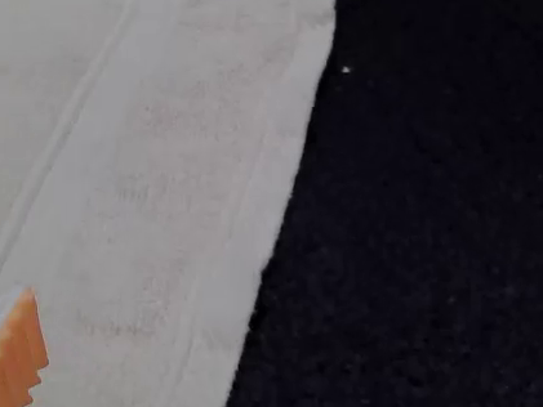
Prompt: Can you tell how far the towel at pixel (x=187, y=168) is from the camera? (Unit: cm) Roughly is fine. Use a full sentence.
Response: The towel at pixel (x=187, y=168) appears at a camera distance of 23 cm.

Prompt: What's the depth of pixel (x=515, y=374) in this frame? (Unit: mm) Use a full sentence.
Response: Along the camera's viewing axis, pixel (x=515, y=374) is 188 mm out.

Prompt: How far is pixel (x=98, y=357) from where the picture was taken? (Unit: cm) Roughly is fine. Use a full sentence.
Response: The distance from the camera to pixel (x=98, y=357) is 20 cm.

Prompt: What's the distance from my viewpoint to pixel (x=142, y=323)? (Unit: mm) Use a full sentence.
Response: Seen from the camera, pixel (x=142, y=323) lies at a depth of 202 mm.

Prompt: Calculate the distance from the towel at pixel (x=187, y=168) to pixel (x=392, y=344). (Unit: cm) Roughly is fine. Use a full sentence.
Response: The distance separating the towel at pixel (x=187, y=168) and pixel (x=392, y=344) is roughly 9 cm.

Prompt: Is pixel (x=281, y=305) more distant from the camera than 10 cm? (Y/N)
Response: Y

